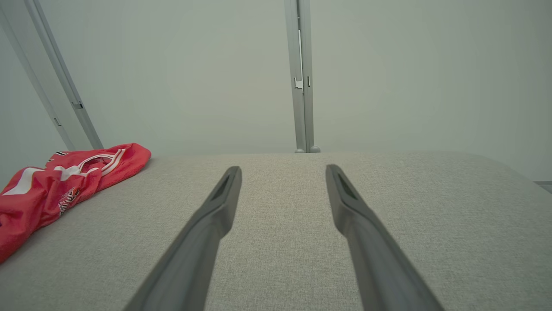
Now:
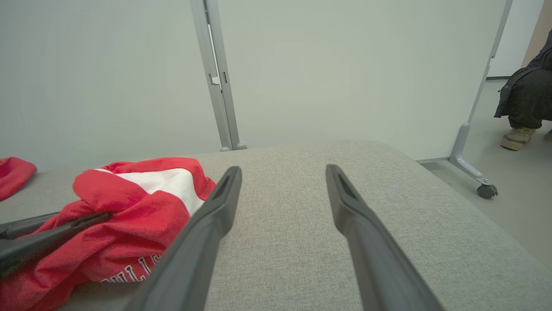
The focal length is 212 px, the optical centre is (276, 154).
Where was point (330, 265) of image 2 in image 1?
[458, 286]
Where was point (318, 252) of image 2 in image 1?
[442, 271]
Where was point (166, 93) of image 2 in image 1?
[253, 96]
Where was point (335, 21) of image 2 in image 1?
[434, 23]
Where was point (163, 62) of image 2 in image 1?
[254, 67]
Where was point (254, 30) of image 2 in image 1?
[344, 34]
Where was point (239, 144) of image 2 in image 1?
[312, 147]
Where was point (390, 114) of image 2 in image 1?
[492, 127]
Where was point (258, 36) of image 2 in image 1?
[347, 40]
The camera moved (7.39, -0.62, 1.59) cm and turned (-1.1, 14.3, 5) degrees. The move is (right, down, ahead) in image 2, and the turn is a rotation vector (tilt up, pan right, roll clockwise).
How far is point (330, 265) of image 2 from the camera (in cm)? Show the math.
Same point in image 1: (458, 286)
Lens distortion: too large to triangulate
Depth by eye ≈ 21.5 cm
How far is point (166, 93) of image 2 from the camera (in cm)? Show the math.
Same point in image 1: (253, 96)
Lens distortion: small
Corrected for the turn = (253, 96) rotated by (1.1, -14.3, -5) degrees = (191, 92)
Shift in x = 191 - 166 = 25 px
Pixels from centre = 191 - 276 = -85 px
Depth = (focal length × move right - pixels from centre × move ahead) / shift = (212 × 7.39 - (-85) × 1.59) / 25 = (1566.68 - (-135.15)) / 25 = 1701.83 / 25 = 68.1 cm
